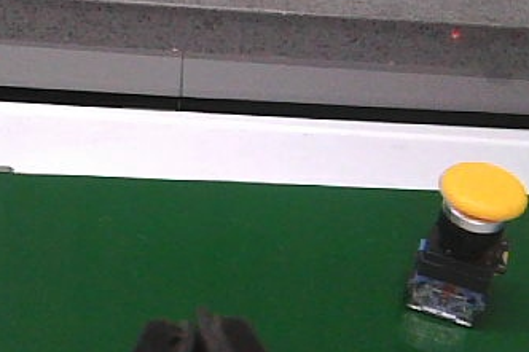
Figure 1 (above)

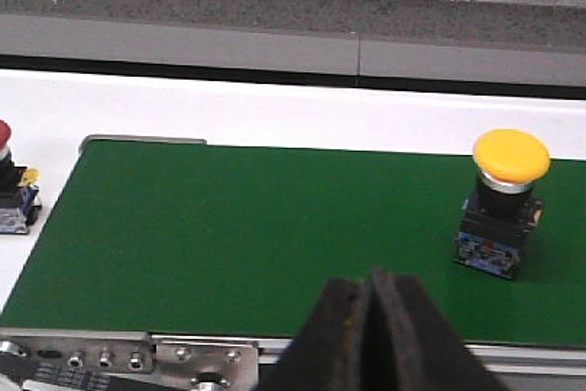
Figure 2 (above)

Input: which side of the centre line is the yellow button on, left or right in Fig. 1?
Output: right
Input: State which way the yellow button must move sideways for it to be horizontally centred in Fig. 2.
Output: left
